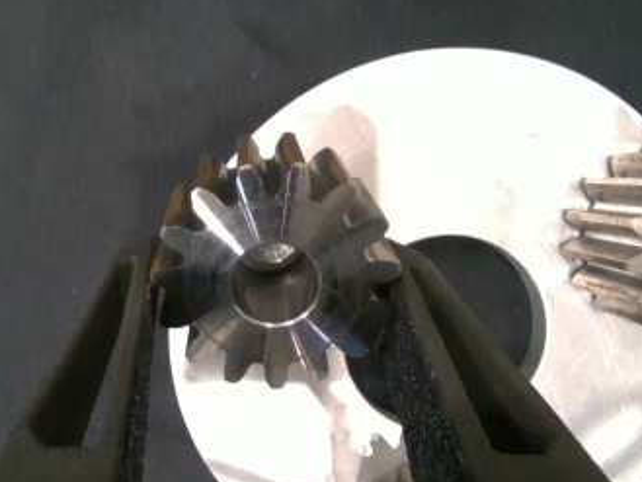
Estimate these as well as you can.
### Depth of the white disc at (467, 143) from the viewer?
Roughly 159 mm from the viewpoint.

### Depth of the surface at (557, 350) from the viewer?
Roughly 168 mm from the viewpoint.

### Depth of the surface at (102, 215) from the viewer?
Roughly 153 mm from the viewpoint.

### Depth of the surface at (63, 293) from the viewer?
Roughly 154 mm from the viewpoint.

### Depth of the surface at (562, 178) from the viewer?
Roughly 164 mm from the viewpoint.

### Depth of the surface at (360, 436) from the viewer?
Roughly 163 mm from the viewpoint.

